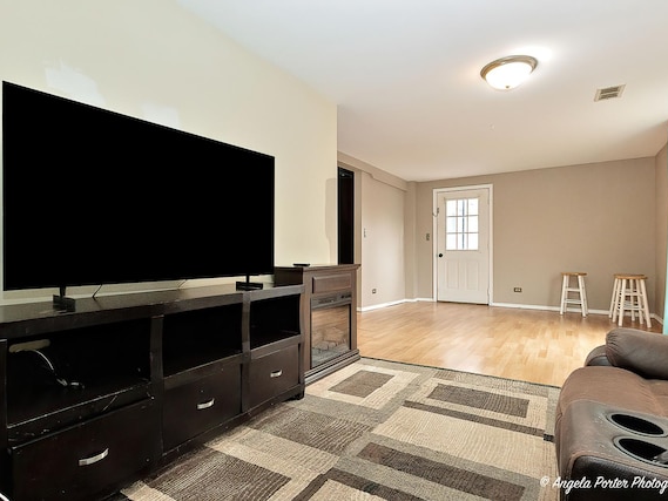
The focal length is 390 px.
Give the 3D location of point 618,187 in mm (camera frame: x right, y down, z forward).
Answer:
(4299, -960, 5838)

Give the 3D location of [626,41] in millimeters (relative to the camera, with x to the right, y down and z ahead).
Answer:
(1948, -1392, 2570)

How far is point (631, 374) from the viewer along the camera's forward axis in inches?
62.5

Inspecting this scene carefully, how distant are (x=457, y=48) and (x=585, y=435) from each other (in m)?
2.53

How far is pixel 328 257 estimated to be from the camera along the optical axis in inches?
139

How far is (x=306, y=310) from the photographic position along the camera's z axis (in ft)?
8.63

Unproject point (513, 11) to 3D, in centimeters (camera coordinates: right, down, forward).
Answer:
(105, -140, 225)

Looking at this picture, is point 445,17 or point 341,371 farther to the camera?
point 341,371

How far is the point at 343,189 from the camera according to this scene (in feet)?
20.2

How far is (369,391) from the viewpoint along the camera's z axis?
2563 millimetres

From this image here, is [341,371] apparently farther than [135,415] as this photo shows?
Yes

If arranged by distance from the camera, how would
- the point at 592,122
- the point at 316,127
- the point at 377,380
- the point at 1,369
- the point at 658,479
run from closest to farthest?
the point at 658,479
the point at 1,369
the point at 377,380
the point at 316,127
the point at 592,122

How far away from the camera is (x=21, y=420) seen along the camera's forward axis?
1.18m

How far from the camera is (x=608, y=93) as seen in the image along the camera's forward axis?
338 centimetres

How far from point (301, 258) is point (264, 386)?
47.9 inches

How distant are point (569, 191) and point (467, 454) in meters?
5.77

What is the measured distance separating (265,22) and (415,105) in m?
1.77

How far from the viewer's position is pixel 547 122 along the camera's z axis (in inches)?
164

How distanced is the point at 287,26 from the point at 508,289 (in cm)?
581

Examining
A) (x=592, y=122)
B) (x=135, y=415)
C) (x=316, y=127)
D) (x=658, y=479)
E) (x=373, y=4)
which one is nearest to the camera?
(x=658, y=479)

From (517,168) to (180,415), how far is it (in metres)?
6.36

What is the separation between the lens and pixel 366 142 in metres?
4.92

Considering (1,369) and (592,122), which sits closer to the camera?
(1,369)
